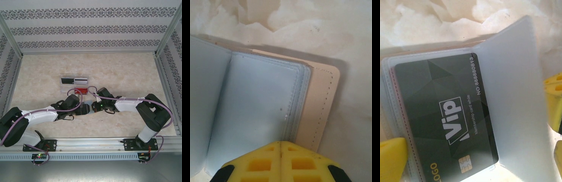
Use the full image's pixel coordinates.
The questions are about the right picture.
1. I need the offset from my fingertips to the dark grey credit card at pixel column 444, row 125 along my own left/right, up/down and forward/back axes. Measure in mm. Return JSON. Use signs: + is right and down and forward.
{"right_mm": -25, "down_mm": -6, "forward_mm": 14}
